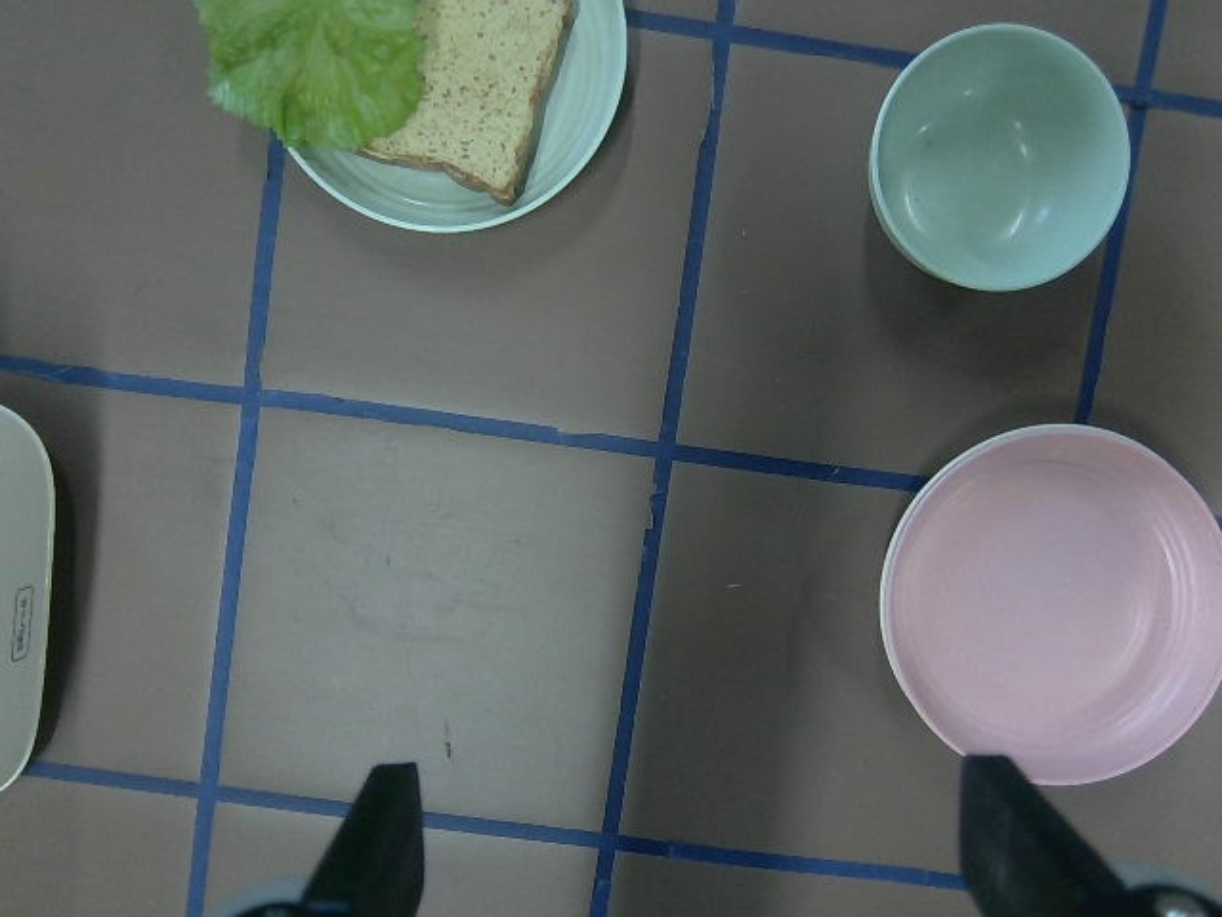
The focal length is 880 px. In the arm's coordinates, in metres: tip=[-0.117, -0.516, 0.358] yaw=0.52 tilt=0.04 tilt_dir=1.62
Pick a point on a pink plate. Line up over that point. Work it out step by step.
Pink plate: at (1054, 568)
Spot straight below the gripper: (626, 517)
Gap right in the picture ≈ 0.254 m
Gap up in the picture ≈ -0.034 m
Picture right, in the arm's axes = (cos(yaw), sin(yaw)) = (cos(0.52), sin(0.52)) = (0.868, 0.497)
Picture up, in the arm's axes = (-sin(yaw), cos(yaw)) = (-0.497, 0.868)
Move = gap right × picture right + gap up × picture up = 0.254 × (0.868, 0.497) + (-0.034) × (-0.497, 0.868) = (0.237, 0.097) m
New position = tip + move = (-0.117, -0.516) + (0.237, 0.097) = (0.120, -0.419) m
Distance to move = √(0.237² + 0.097²) = 0.256 m
Lined up to begin with (within 0.02 m)? 0.256 ≥ 0.02, so no
